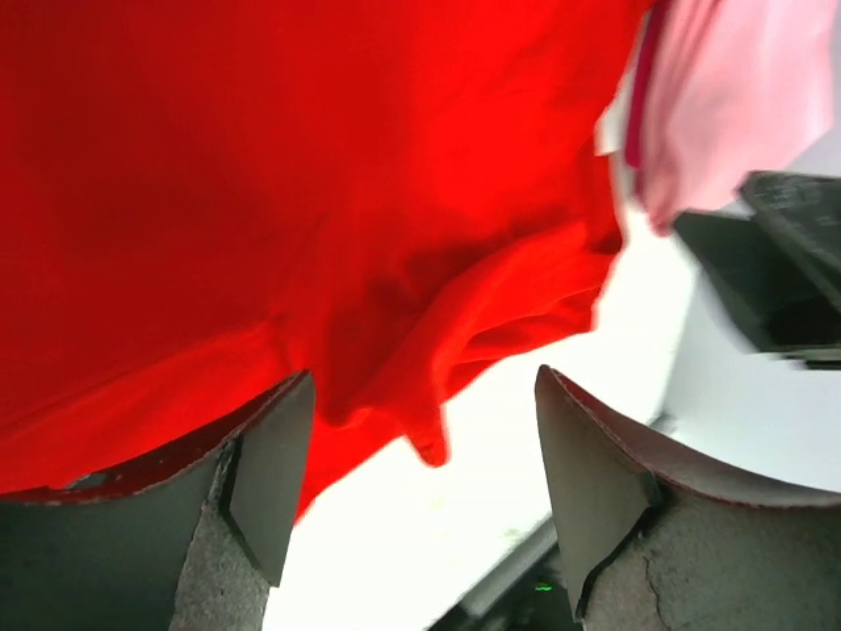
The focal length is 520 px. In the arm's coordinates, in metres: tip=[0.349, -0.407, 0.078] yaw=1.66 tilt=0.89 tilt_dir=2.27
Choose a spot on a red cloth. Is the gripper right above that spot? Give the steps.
Red cloth: pixel (255, 191)
Where the gripper would land: (320, 330)
Error right in the image ~ -0.017 m
Error up in the image ~ 0.051 m
Image right, in the arm's axes = (cos(yaw), sin(yaw)) = (cos(1.66), sin(1.66)) = (-0.089, 0.996)
Image up, in the arm's axes = (-sin(yaw), cos(yaw)) = (-0.996, -0.089)
Move = error right * image right + error up * image up = -0.017 * (-0.089, 0.996) + 0.051 * (-0.996, -0.089) = (-0.049, -0.021) m
Target = tip + move = (0.349, -0.407) + (-0.049, -0.021) = (0.300, -0.428) m
Length of the move = sqrt((-0.049)**2 + (-0.021)**2) = 0.053 m
Lined up (within 0.02 m)? 0.053 >= 0.02, so no
